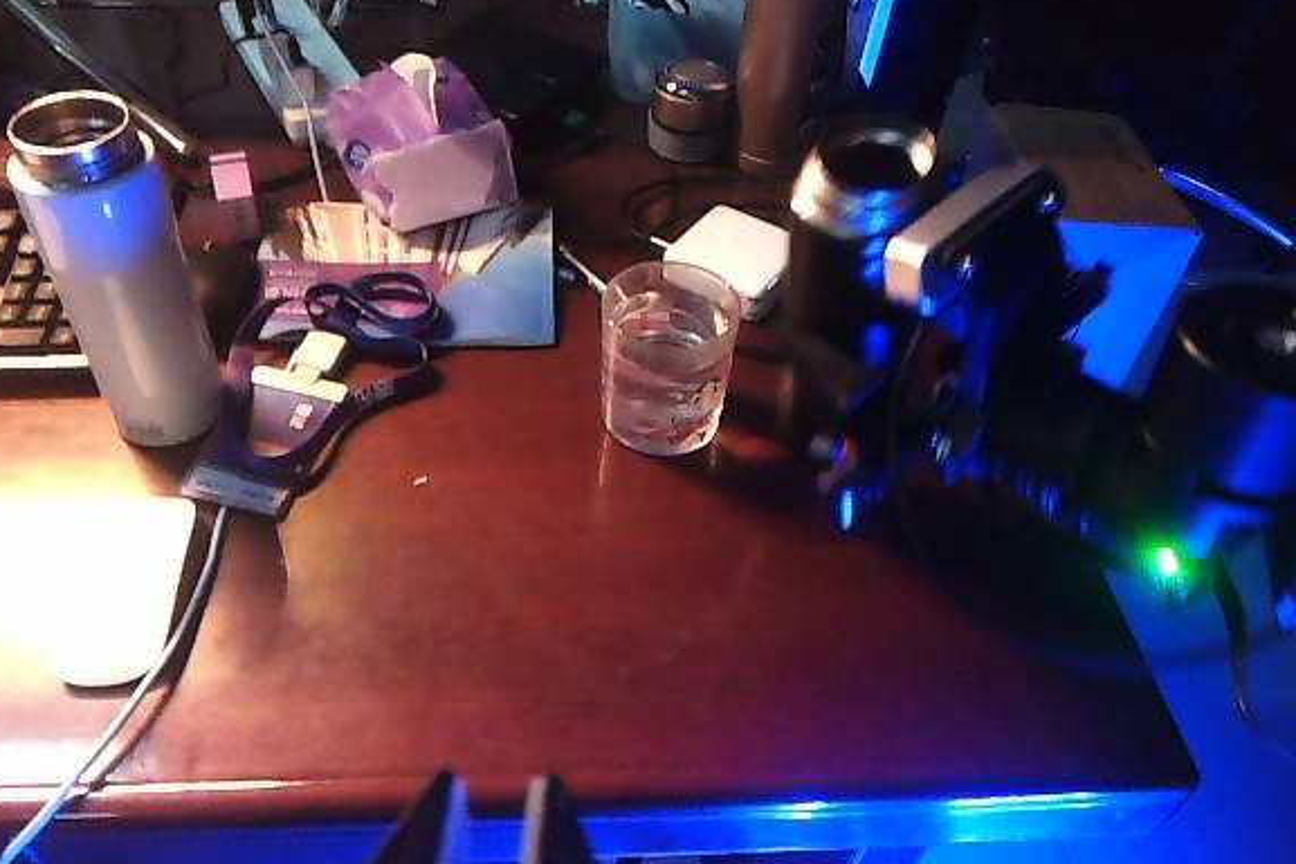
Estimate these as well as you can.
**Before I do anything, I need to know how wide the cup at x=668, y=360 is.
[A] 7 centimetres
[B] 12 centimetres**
[A] 7 centimetres

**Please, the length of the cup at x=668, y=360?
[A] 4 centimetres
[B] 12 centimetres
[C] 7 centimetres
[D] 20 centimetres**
[B] 12 centimetres

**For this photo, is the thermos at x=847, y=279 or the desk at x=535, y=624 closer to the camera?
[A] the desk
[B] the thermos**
[B] the thermos

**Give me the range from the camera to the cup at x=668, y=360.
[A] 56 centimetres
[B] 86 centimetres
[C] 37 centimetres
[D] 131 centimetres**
[A] 56 centimetres

